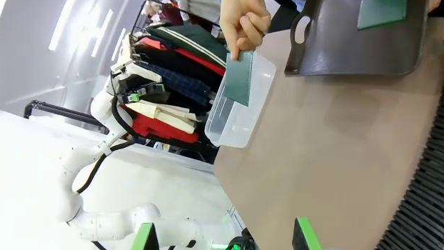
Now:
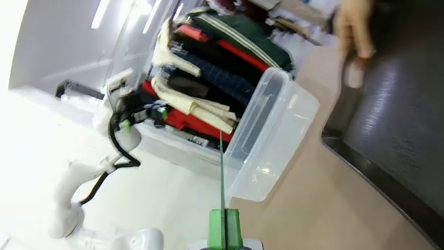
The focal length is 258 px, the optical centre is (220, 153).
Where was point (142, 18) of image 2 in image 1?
[92, 42]
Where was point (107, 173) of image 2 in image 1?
[105, 155]
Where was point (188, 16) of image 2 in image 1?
[145, 31]
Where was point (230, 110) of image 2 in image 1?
[190, 111]
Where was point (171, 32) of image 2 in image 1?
[132, 45]
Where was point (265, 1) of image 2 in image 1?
[210, 15]
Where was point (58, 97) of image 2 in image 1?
[27, 118]
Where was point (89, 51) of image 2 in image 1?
[46, 75]
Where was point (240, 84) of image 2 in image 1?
[197, 86]
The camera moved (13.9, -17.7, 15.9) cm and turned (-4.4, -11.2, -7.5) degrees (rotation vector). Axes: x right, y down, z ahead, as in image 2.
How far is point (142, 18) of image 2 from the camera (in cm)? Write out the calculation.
Match in image 1: (92, 42)
Lens distortion: too large to triangulate
Depth ~ 425.1 cm
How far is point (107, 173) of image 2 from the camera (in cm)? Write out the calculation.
Match in image 1: (105, 155)
Lens distortion: too large to triangulate
Depth ~ 83.5 cm
